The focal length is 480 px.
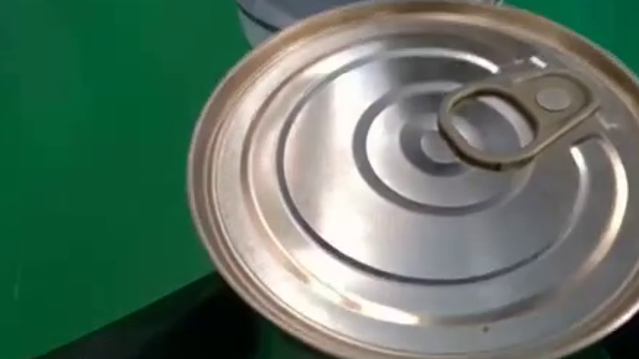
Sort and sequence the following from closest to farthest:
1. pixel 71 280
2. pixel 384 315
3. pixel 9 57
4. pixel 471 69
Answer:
pixel 384 315 → pixel 471 69 → pixel 71 280 → pixel 9 57

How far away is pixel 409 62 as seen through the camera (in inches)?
3.79

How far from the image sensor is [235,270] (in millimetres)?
78

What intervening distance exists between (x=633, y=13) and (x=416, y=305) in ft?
0.555

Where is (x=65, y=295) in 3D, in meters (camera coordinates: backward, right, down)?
(-0.125, -0.063, 0.029)

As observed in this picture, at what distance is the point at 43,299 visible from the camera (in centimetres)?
12.5

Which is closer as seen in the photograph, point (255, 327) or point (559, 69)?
point (559, 69)

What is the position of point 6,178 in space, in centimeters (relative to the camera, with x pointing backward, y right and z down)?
(-15.3, -9.3, 0.0)

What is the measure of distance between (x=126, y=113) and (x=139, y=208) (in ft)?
0.138

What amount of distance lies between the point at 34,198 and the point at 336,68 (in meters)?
0.102

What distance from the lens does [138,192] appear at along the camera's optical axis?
14.4 centimetres

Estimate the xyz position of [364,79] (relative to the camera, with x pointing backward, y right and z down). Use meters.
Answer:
(-0.096, 0.009, -0.020)

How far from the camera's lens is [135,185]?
0.477 feet

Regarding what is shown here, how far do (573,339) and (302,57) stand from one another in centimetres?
7.2

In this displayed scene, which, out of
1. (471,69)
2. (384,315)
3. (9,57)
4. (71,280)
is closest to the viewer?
(384,315)

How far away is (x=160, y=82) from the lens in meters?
0.175

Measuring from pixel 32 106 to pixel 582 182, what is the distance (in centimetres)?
17.4

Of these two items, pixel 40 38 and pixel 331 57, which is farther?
pixel 40 38

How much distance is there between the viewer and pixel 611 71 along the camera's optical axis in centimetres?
9.0

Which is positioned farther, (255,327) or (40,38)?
(40,38)

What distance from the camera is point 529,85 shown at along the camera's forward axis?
0.088 metres

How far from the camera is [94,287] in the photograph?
0.411 feet
